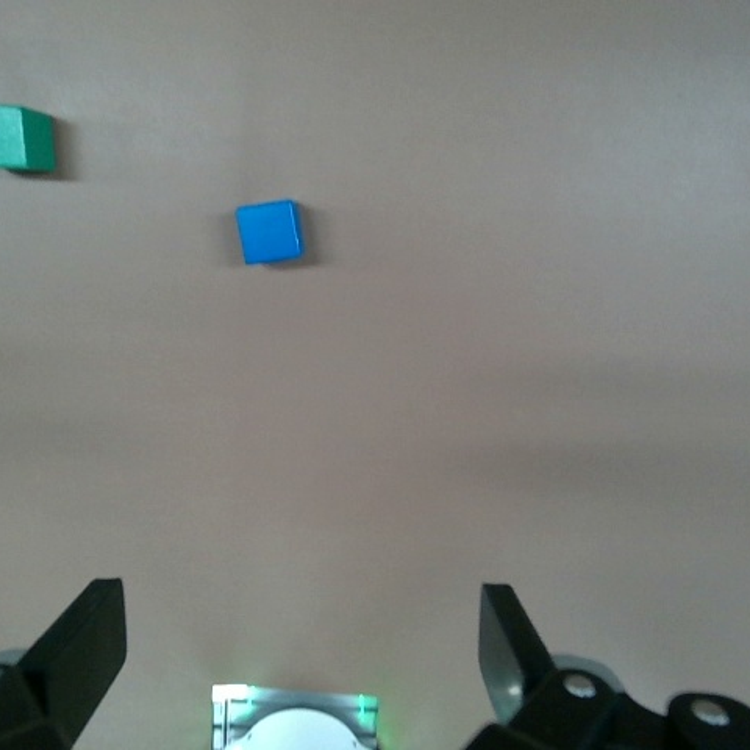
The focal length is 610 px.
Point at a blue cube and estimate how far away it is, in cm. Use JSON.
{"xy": [271, 233], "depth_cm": 52.2}
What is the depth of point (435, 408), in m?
0.608
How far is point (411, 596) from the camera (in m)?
0.664
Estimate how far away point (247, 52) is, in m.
0.526
